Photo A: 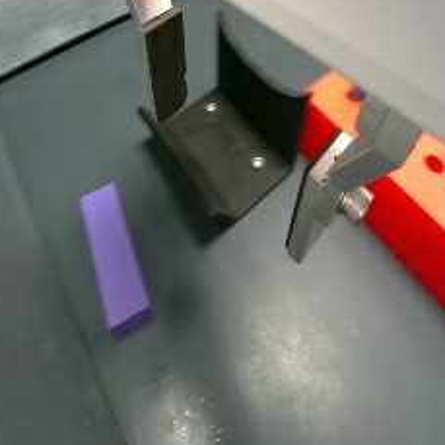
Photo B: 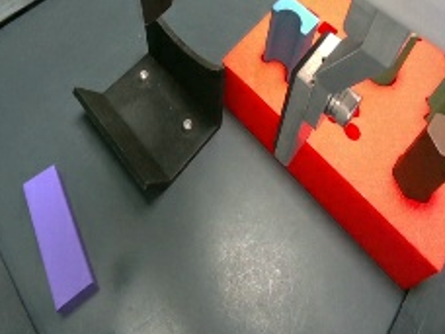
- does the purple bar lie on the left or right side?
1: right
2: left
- 2
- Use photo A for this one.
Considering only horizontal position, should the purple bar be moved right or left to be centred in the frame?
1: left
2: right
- 2
